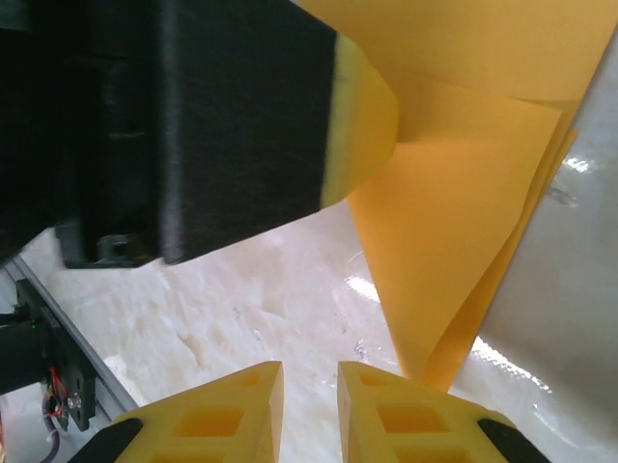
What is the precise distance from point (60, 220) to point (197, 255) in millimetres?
25

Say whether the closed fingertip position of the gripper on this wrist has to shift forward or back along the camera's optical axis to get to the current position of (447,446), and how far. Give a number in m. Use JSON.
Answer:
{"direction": "back", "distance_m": 0.037}

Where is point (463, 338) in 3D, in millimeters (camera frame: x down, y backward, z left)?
(30, -110, -45)

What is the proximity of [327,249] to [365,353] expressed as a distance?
0.039 meters

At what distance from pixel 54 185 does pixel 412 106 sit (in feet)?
0.302

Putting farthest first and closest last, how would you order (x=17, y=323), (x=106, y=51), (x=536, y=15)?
(x=17, y=323)
(x=536, y=15)
(x=106, y=51)

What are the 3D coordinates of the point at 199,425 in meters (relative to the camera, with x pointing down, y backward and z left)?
(0.036, -0.071, 0.021)

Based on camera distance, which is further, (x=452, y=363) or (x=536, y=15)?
(x=452, y=363)

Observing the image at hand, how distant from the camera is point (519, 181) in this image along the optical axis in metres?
0.095

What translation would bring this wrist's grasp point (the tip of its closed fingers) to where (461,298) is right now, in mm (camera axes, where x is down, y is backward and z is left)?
(-17, -16, -43)

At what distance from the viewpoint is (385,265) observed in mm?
124

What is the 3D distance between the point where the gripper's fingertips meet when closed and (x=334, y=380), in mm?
55

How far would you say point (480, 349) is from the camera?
10.7cm

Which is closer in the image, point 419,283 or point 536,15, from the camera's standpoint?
point 536,15

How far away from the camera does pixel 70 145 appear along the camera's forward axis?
0.063 metres

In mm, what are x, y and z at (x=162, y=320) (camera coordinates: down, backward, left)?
(51, -228, 88)

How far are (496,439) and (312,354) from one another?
98 mm

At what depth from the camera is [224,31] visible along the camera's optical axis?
2.40 inches

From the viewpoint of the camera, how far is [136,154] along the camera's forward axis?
0.066 m

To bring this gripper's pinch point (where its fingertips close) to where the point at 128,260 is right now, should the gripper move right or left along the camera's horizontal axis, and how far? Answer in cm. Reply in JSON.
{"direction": "left", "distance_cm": 3.7}

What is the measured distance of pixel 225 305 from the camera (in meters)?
0.184

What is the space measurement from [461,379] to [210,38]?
0.357ft

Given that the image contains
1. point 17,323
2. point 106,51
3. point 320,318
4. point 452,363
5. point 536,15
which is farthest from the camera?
point 17,323

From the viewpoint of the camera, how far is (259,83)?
6.6cm

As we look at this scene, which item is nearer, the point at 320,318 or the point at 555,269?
the point at 555,269

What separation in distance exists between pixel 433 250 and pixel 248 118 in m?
0.071

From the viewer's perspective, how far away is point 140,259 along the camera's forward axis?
0.252 feet
